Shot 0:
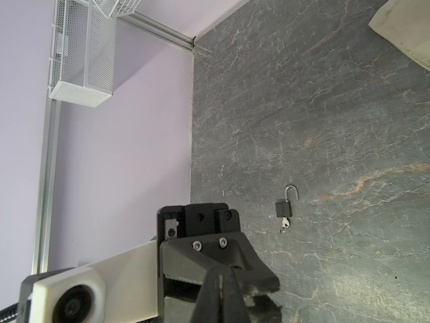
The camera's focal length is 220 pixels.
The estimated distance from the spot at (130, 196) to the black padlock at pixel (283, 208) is 442 millimeters.
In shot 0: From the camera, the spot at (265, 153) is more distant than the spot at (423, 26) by 212 millimeters.
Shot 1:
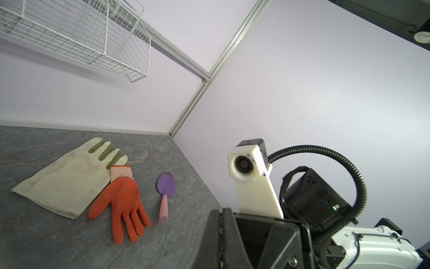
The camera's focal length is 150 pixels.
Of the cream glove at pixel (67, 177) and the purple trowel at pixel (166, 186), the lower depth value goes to the cream glove.
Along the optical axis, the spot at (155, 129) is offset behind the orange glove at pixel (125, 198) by 406 millimeters.
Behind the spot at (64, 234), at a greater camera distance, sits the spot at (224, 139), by 487 millimeters.
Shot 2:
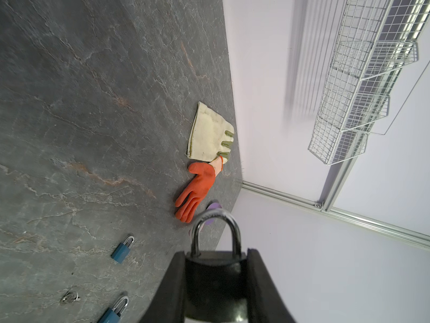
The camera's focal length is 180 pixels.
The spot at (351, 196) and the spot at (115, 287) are 829 millimeters apart.
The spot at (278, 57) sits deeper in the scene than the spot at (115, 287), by 183 millimeters.
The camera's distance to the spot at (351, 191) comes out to 710 millimeters.
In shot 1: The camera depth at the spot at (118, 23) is 422 millimeters.
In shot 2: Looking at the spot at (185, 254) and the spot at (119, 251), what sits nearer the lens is the spot at (185, 254).
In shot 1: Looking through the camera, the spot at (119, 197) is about 413 millimeters away.
